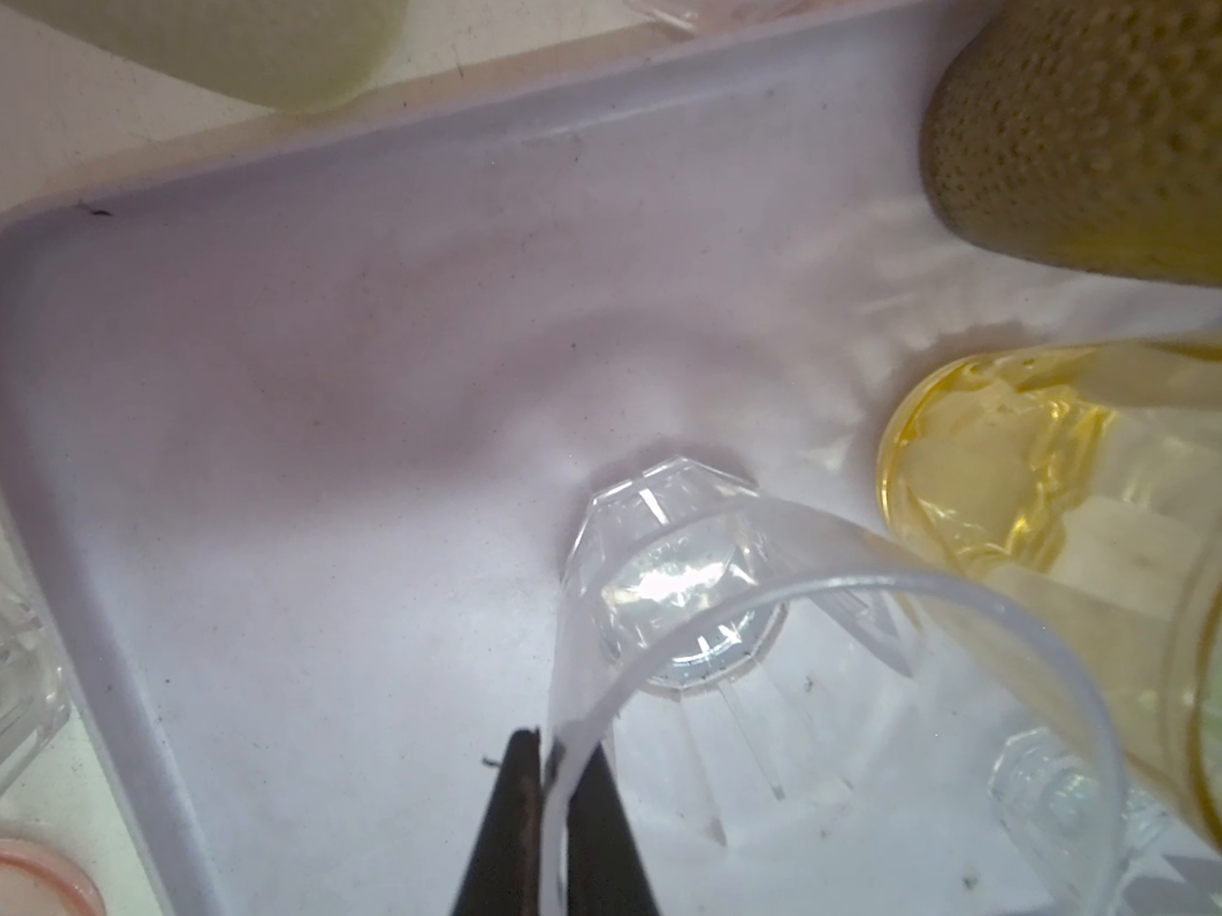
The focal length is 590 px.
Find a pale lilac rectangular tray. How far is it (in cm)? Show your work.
Pixel: (293, 424)
Opposite edges: (73, 693), (991, 8)
Size in the image = sqrt((991 - 73)^2 + (693 - 8)^2) = 1145 px
Physical size ≈ 28.1 cm
Depth = focal length * physical size / size in the image = 590 * 28.1 / 1145 = 14.5 cm
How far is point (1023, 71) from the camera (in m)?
0.114
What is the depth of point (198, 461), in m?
0.154
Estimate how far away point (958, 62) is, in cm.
13.9
